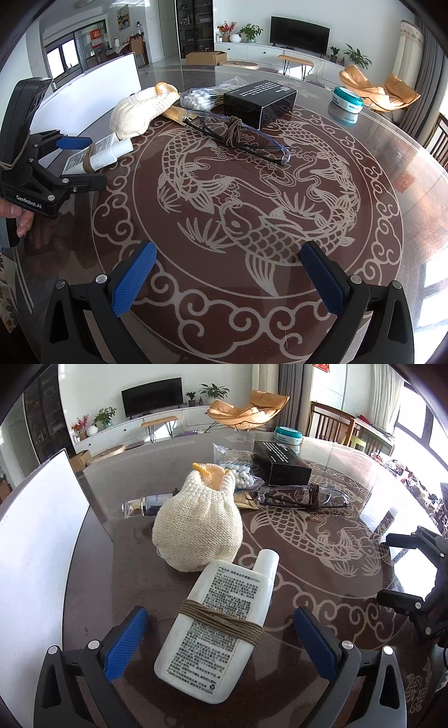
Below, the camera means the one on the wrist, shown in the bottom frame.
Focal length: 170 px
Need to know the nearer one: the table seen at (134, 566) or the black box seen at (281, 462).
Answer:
I'd say the table.
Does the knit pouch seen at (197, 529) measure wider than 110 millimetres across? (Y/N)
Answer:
N
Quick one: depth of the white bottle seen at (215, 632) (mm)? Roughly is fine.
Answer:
About 89 millimetres from the camera.
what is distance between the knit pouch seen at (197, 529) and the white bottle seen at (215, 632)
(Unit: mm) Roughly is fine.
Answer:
Around 63 millimetres.
